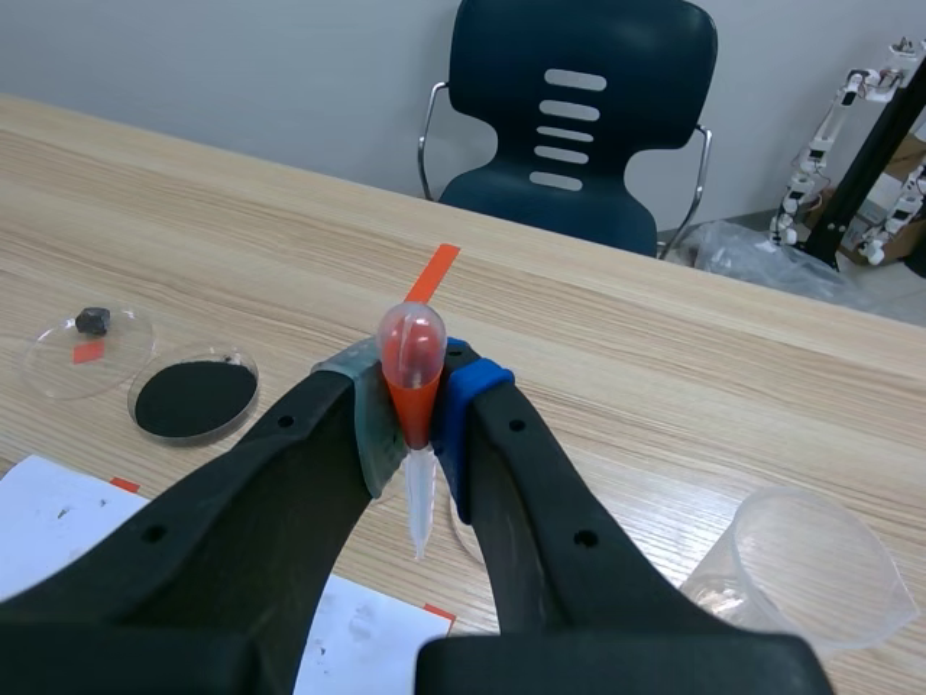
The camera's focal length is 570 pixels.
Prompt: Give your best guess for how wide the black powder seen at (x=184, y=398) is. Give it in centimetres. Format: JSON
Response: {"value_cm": 8.1}

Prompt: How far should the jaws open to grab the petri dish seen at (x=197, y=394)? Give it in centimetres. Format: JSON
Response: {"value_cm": 9.5}

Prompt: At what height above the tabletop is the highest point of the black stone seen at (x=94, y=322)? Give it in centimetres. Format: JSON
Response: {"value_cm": 2.1}

